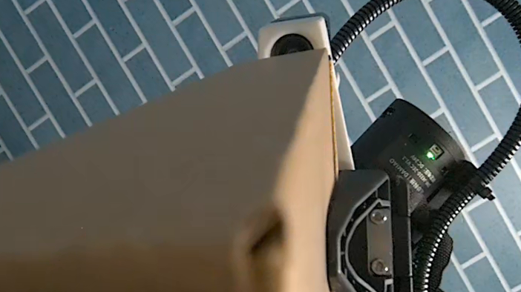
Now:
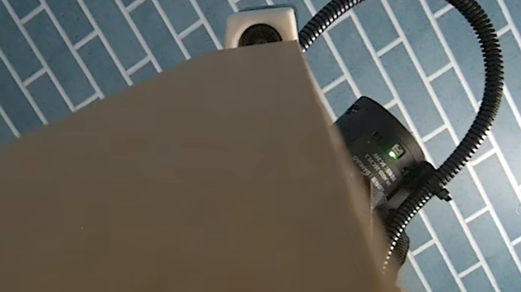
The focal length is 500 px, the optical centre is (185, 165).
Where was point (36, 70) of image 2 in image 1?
[86, 82]
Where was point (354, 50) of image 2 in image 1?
[398, 60]
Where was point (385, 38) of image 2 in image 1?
[431, 47]
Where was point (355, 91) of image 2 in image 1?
[396, 98]
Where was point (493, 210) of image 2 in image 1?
out of view
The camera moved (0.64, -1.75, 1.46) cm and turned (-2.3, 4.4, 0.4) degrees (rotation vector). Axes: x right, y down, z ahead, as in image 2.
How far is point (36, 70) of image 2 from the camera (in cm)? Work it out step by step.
Match in image 1: (86, 82)
Lens distortion: small, but non-square pixels can throw off triangulation
Depth by eye ≈ 66.9 cm
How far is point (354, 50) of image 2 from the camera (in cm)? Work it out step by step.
Match in image 1: (398, 60)
Lens distortion: small, but non-square pixels can throw off triangulation
Depth by eye ≈ 66.4 cm
